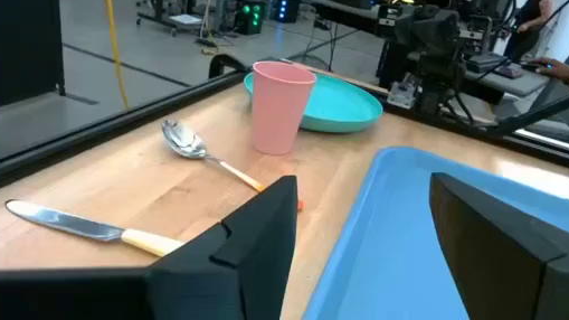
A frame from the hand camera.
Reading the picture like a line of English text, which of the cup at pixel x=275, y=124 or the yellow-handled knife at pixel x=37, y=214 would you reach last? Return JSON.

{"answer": "the cup"}

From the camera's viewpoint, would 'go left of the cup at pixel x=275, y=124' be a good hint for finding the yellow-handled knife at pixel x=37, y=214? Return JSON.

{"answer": "yes"}

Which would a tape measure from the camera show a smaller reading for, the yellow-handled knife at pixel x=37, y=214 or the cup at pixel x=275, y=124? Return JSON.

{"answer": "the yellow-handled knife"}

